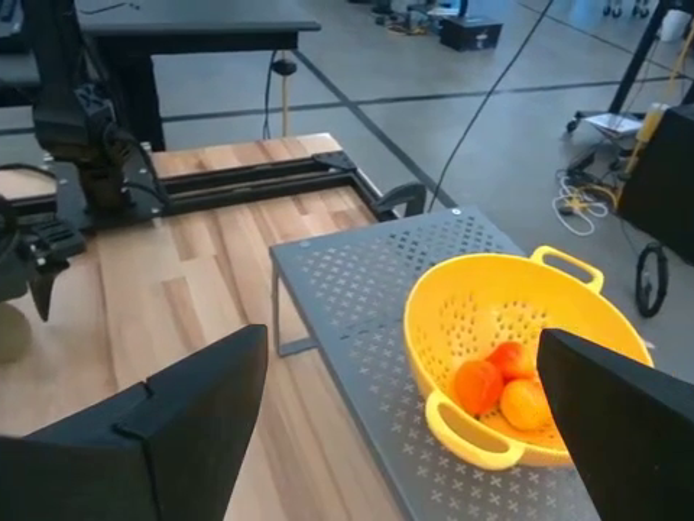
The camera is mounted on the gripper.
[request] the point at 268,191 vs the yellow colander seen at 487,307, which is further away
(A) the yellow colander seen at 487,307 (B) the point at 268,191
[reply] B
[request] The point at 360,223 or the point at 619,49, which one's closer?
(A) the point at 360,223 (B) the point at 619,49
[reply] A
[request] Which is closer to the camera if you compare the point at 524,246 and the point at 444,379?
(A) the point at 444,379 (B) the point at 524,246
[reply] A
